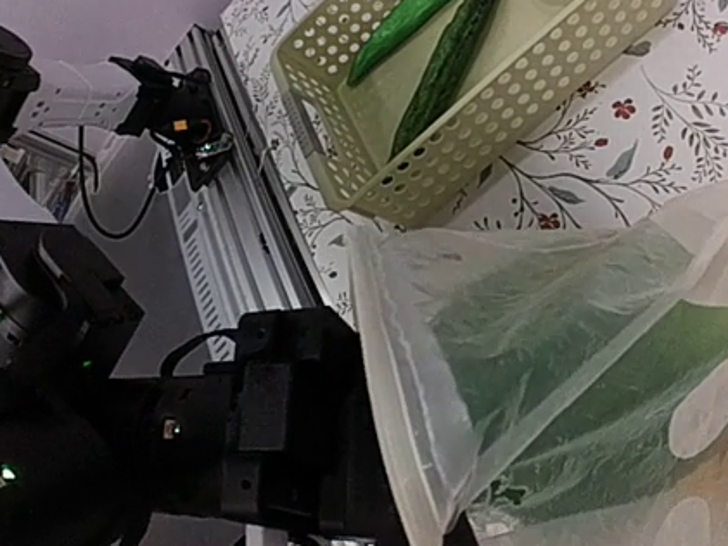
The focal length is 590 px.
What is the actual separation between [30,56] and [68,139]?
54.7cm

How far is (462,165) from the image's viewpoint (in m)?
0.41

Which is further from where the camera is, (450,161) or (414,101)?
(414,101)

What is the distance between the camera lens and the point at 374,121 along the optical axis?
51.4cm

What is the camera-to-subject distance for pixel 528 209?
0.40m

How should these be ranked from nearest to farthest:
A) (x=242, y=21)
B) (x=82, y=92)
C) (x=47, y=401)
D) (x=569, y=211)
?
(x=47, y=401)
(x=569, y=211)
(x=82, y=92)
(x=242, y=21)

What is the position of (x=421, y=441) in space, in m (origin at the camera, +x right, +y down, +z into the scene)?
(0.009, 0.028, 0.094)

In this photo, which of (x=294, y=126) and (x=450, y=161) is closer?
(x=450, y=161)

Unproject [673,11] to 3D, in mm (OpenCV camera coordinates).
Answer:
(222, -186, 353)

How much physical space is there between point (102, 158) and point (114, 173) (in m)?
0.07

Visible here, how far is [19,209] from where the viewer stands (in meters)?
0.24

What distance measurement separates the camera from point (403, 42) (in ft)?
1.68

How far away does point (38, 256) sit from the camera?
21.7cm

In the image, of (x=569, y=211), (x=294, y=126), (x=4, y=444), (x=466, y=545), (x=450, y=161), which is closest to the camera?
(x=466, y=545)

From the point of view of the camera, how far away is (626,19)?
0.34 meters

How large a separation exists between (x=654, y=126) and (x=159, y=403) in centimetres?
33.5

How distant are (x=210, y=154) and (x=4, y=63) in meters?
0.32

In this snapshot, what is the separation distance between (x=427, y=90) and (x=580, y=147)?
132 mm

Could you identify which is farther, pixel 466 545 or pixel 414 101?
pixel 414 101

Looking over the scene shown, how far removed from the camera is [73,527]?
0.517 ft

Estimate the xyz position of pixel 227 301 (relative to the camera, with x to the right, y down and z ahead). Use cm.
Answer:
(-13.8, 3.0, 58.6)

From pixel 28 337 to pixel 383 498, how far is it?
14.8 cm

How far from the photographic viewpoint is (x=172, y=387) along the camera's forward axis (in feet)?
0.68
